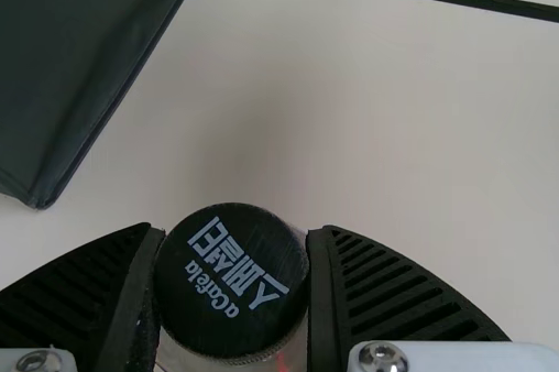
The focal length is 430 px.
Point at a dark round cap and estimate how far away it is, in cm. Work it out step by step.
Location: (230, 269)
Edge pixels: (231, 204), (231, 358)
Apparent size = 358 - 204 = 154 px
Physical size ≈ 3.9 cm
Distance = focal length · physical size / apparent size = 430 · 3.9 / 154 = 10.9 cm
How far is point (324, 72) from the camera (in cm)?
33.5
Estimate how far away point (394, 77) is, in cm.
32.6
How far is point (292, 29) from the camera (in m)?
0.357
